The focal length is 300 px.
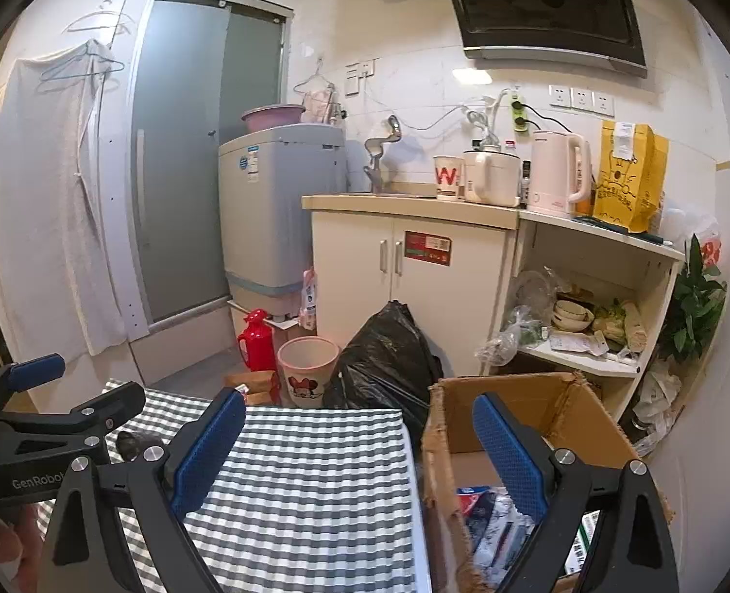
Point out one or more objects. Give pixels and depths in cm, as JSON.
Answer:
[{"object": "cardboard box", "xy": [530, 409], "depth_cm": 36.5}]

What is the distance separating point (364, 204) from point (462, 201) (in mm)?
297

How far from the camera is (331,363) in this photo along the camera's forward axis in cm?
105.7

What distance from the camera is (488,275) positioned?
29.17 inches

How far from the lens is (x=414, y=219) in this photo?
2.711 ft

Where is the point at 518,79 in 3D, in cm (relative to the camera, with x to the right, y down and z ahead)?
(58.0, -82.6, 80.2)

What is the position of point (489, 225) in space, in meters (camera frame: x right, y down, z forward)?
(0.311, -0.178, 0.690)

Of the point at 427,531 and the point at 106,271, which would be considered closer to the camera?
the point at 427,531

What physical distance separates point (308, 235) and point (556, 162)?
93.7 cm

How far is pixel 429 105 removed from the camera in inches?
41.67

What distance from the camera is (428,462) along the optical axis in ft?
0.94

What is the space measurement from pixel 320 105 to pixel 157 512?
1.68m

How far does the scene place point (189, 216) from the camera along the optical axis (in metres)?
1.21

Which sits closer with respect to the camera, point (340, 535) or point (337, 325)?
point (340, 535)

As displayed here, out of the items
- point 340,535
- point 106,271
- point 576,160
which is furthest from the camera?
point 106,271

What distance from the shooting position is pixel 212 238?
1327 millimetres

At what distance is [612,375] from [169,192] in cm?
178.5

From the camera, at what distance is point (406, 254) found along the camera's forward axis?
0.88 m
